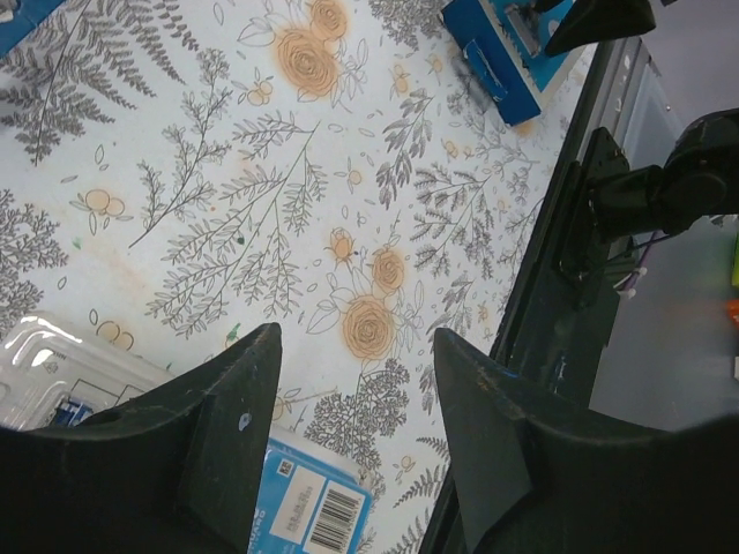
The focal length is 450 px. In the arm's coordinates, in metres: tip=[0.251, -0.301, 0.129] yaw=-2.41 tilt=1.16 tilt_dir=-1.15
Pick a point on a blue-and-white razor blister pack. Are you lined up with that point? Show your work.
Blue-and-white razor blister pack: at (314, 501)
Where the gripper would land if it went straight down: (237, 346)
Gap right in the picture ≈ 0.034 m
Gap up in the picture ≈ -0.076 m
Picture right, in the arm's axes = (cos(yaw), sin(yaw)) = (cos(-2.41), sin(-2.41)) = (-0.744, -0.668)
Picture up, in the arm's axes = (-sin(yaw), cos(yaw)) = (0.668, -0.744)
Move = gap right × picture right + gap up × picture up = 0.034 × (-0.744, -0.668) + (-0.076) × (0.668, -0.744) = (-0.076, 0.034) m
New position = tip + move = (0.251, -0.301) + (-0.076, 0.034) = (0.175, -0.267) m
Distance to move = √((-0.076)² + 0.034²) = 0.083 m
Lined up (within 0.02 m)? 0.083 ≥ 0.02, so no
